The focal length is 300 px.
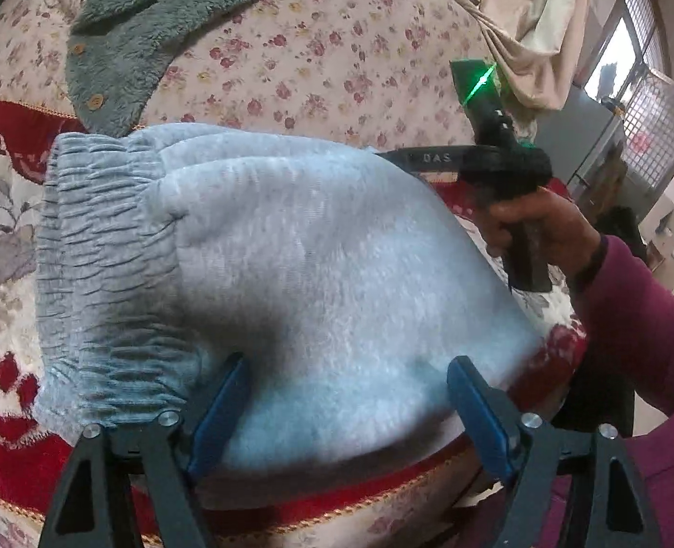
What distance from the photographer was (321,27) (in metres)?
0.41

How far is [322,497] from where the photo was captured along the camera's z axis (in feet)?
0.53

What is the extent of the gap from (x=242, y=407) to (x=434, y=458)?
0.20m

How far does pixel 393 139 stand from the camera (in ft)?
1.85

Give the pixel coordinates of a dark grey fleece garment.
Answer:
(159, 27)

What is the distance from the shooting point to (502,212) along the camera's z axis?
0.680ft

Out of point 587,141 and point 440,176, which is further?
point 587,141

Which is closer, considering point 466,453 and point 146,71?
point 466,453

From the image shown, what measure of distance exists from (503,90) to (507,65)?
0.297 ft

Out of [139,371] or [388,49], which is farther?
[388,49]

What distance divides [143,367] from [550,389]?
449 mm

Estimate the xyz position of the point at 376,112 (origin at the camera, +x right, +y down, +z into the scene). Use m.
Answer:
(0.077, -0.325, 0.530)

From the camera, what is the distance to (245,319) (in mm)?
114

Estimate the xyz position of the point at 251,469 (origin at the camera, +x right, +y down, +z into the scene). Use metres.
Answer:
(-0.032, 0.070, 0.087)

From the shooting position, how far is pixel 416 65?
0.54 m

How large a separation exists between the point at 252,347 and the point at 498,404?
0.304 feet

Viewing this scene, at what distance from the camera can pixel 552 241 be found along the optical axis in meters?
0.21

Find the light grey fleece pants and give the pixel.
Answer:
[313, 263]

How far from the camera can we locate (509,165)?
0.593 feet
